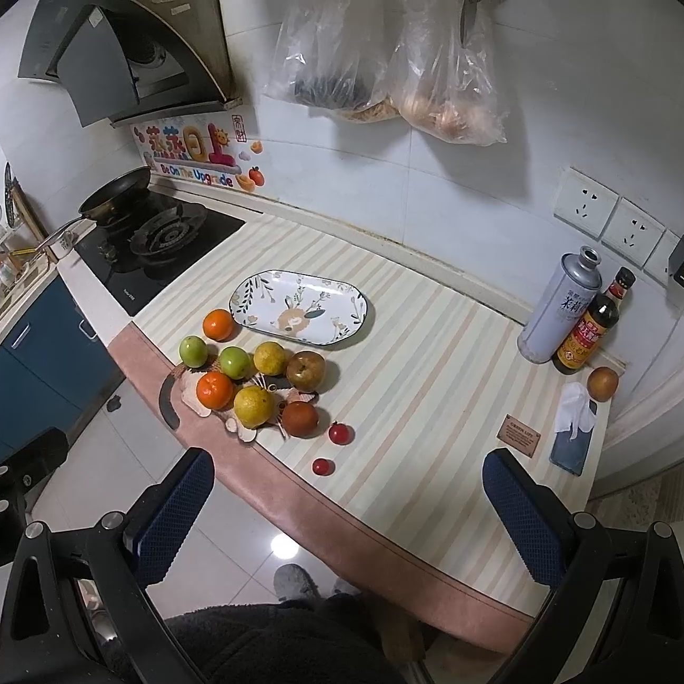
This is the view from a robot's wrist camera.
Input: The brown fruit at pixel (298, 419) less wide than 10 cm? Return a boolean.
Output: True
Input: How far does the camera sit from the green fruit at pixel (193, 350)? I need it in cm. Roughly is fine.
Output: 54 cm
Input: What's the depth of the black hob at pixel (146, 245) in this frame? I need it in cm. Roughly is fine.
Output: 77 cm
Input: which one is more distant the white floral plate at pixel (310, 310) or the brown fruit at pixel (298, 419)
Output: The white floral plate
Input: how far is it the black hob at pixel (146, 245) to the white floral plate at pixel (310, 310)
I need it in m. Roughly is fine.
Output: 0.58 m
